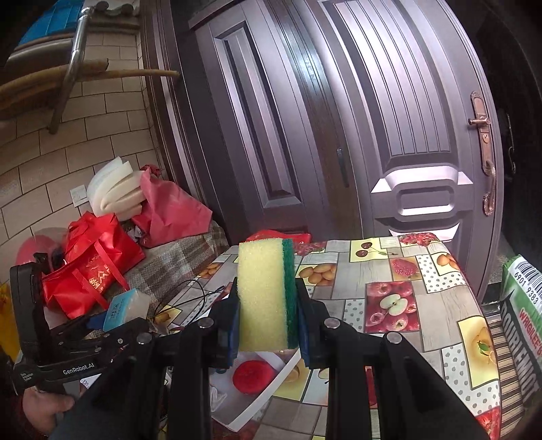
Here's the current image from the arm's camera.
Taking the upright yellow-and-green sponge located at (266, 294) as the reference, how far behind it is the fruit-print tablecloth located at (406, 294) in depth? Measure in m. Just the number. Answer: 0.295
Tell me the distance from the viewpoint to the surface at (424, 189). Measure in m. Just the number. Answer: 0.702
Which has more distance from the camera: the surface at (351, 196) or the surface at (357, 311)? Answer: surface at (351, 196)
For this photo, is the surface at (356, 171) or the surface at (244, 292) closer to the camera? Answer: surface at (244, 292)
